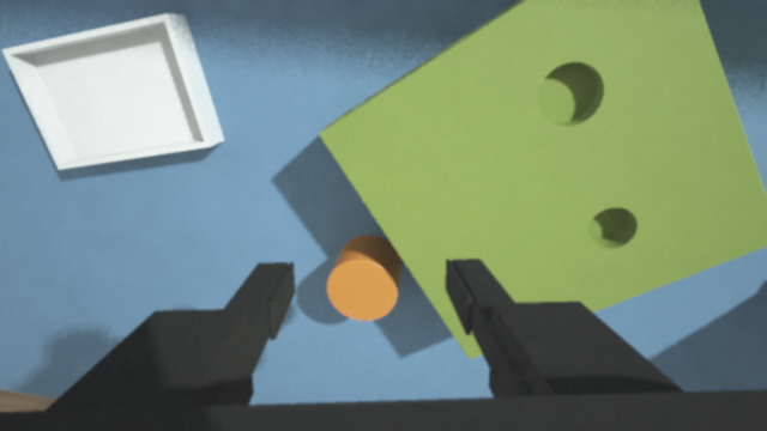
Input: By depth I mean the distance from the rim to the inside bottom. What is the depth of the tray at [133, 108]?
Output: around 0.015 meters
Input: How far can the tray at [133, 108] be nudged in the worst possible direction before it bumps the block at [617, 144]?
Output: around 0.085 meters
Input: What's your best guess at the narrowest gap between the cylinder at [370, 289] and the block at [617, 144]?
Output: around 0.018 meters
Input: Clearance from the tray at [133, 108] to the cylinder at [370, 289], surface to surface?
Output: around 0.113 meters
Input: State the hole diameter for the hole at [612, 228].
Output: around 0.025 meters
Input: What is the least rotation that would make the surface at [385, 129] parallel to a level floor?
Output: around 0°
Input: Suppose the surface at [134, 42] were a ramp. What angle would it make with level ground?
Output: around 0°
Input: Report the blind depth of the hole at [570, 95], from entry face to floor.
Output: around 0.011 meters
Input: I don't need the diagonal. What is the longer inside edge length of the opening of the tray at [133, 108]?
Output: around 0.113 meters
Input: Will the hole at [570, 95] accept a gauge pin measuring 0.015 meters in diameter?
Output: yes
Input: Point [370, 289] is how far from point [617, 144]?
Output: around 0.167 meters
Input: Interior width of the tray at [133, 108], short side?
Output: around 0.073 meters
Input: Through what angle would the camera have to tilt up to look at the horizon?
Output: around 66°
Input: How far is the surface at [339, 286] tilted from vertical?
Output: around 90°
